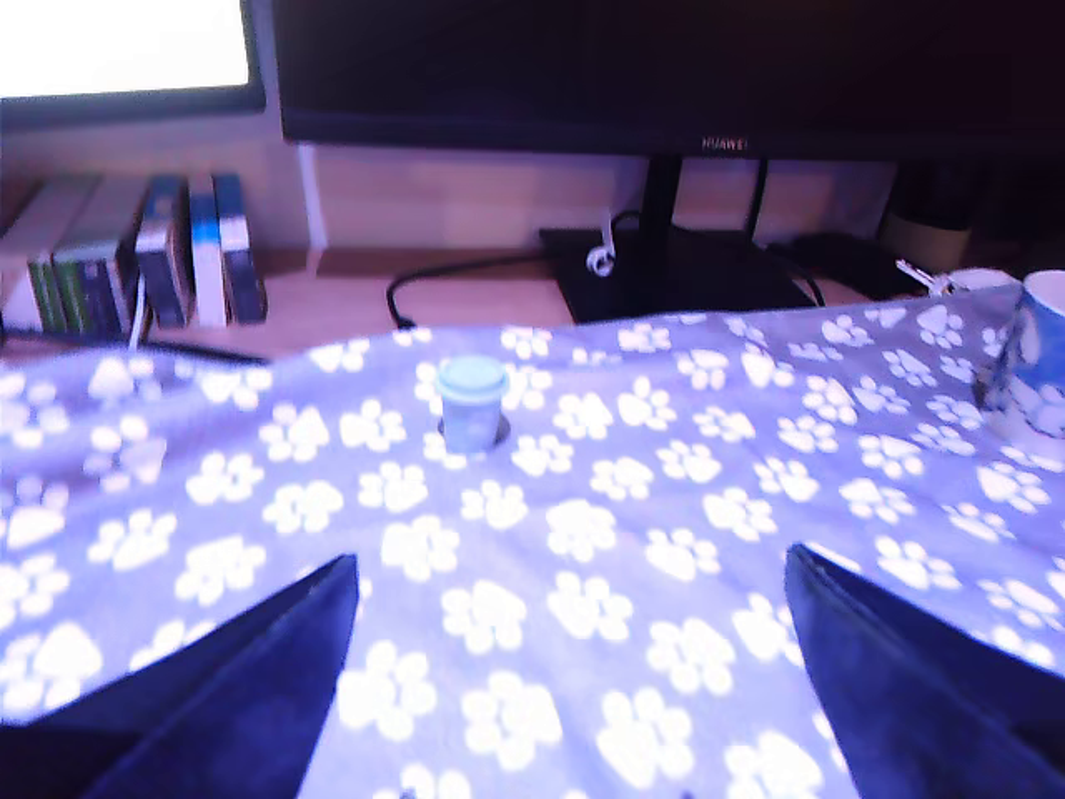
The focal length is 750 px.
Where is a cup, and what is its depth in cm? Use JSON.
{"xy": [471, 382], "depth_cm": 35.0}
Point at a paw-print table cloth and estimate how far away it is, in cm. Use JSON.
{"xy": [574, 633], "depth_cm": 28.1}
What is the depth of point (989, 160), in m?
0.52
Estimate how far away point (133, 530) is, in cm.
31.0
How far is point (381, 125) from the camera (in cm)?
43.9
